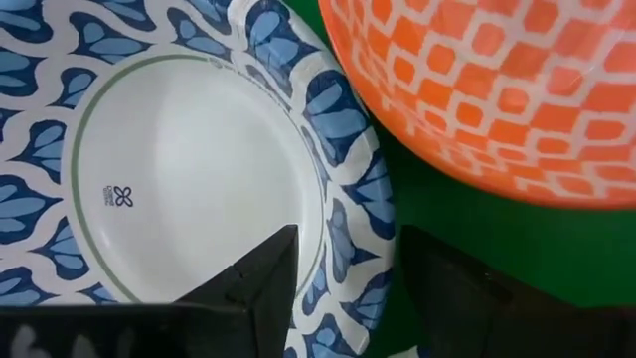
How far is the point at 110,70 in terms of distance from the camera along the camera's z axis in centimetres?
13.5

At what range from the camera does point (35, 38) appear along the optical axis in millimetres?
120

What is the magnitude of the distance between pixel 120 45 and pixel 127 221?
0.084 metres

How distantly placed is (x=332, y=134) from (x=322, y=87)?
13 mm

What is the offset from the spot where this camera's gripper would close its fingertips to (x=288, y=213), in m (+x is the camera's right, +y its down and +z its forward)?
(-0.024, -0.005, 0.029)

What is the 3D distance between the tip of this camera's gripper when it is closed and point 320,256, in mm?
20

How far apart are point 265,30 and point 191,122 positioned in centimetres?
7.0

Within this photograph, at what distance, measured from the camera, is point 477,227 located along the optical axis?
0.411 ft

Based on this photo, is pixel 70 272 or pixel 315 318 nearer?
pixel 315 318

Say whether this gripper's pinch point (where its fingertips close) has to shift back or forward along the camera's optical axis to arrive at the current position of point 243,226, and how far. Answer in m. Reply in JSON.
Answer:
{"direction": "forward", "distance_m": 0.038}

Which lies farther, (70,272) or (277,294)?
(70,272)

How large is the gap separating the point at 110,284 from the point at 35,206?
52mm

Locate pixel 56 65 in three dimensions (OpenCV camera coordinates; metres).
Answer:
(-0.108, -0.047, 0.129)

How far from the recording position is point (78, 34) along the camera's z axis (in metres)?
0.122

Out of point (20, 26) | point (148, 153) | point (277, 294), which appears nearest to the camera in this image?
point (277, 294)

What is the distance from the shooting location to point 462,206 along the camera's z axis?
12.5 cm

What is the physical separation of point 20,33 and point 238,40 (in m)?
0.087

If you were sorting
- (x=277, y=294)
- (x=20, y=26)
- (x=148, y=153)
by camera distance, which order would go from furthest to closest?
1. (x=148, y=153)
2. (x=20, y=26)
3. (x=277, y=294)

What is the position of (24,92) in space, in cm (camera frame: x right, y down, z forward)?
(-12.4, -3.7, 13.2)

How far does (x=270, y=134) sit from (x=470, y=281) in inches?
3.65

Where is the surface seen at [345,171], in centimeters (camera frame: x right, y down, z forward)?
(0.7, -0.3, 9.0)

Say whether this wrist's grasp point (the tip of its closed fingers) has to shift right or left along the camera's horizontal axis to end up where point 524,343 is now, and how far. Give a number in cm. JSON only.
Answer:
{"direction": "right", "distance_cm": 2.2}

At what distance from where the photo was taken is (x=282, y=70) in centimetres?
9.0

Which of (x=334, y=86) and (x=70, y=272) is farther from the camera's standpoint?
(x=70, y=272)

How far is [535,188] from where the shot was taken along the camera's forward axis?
0.259ft

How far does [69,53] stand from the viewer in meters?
0.127

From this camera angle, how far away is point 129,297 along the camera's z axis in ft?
0.534
